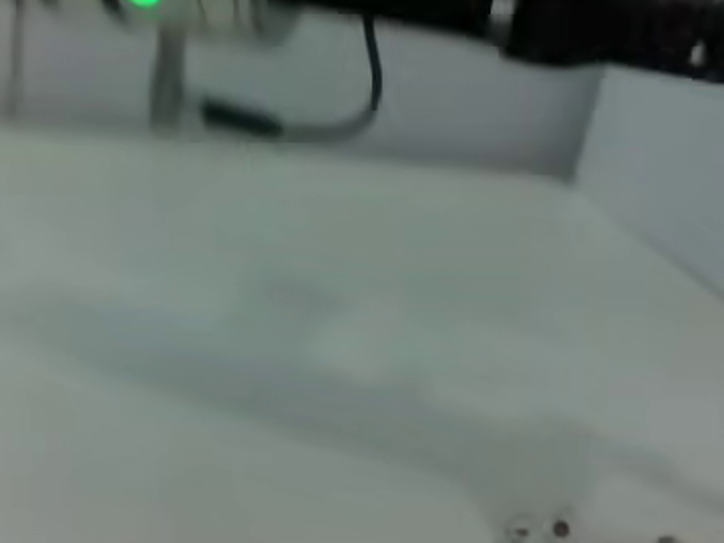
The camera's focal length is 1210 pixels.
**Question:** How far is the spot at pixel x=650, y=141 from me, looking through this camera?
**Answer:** The spot at pixel x=650, y=141 sits about 731 mm away.

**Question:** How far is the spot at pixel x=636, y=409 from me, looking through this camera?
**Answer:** The spot at pixel x=636, y=409 sits about 549 mm away.

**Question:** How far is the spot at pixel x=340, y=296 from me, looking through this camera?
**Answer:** The spot at pixel x=340, y=296 sits about 597 mm away.

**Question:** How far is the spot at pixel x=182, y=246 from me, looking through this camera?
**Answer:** The spot at pixel x=182, y=246 sits about 612 mm away.

